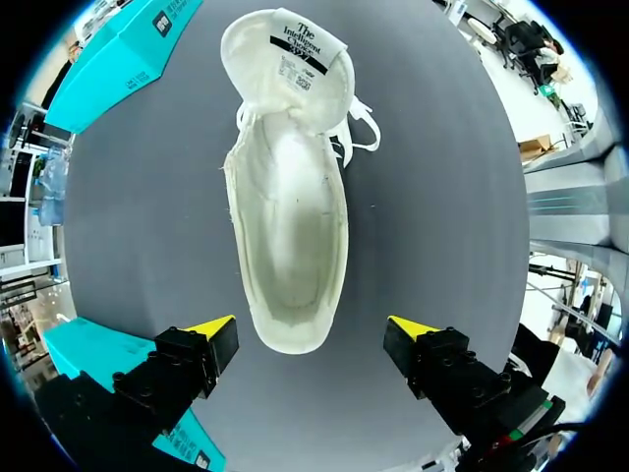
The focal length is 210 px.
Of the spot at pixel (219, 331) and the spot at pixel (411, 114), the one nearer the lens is the spot at pixel (219, 331).
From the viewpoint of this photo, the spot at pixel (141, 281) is 21 centimetres away.
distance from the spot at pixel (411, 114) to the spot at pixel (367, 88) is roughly 7 centimetres
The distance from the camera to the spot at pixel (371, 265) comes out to 22 centimetres.
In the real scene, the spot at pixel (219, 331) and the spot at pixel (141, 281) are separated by 24 centimetres, point to point.
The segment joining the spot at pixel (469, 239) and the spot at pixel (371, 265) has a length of 15 centimetres.
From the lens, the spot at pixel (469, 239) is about 23 centimetres away.
